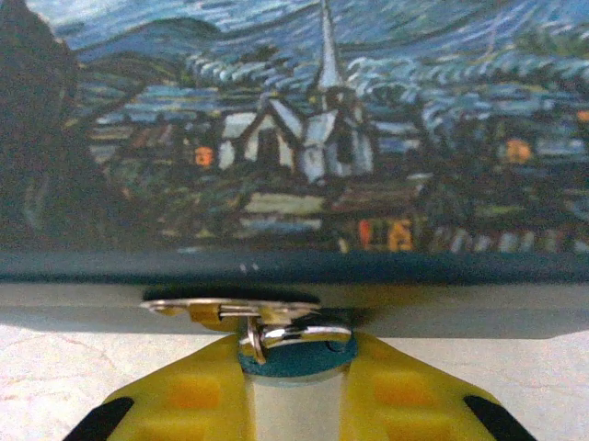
How much distance lies between the spot at pixel column 35, row 186 and the padlock at pixel column 294, row 358, point to point?
=> 2.3 inches
Of the two, the spot at pixel column 85, row 384 and the spot at pixel column 354, row 364, which is closest to the camera?
=> the spot at pixel column 354, row 364
Of the two, the spot at pixel column 118, row 344 and the padlock at pixel column 294, row 358, which is closest to the camera?
=> the padlock at pixel column 294, row 358
Compute the depth of the spot at pixel column 35, row 186 in camera coordinates.
=> 2.4 inches
Please report the distance between the lens and the spot at pixel column 124, row 145.
=> 2.5 inches
